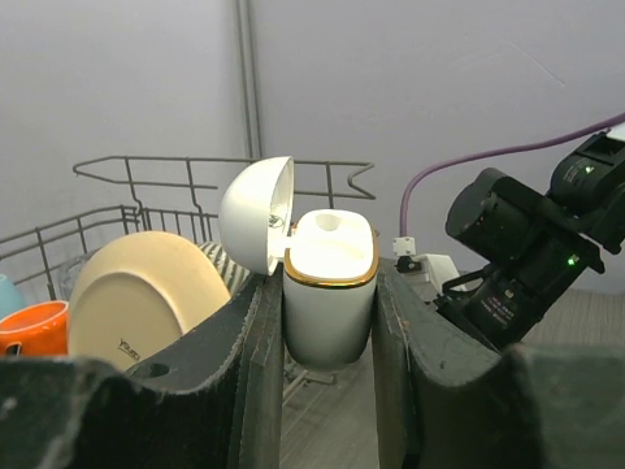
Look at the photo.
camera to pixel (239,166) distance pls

41.6 inches

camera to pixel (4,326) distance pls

19.8 inches

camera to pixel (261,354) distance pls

3.5 inches

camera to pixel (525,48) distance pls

29.2 inches

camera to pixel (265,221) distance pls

4.6 inches

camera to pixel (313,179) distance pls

39.8 inches

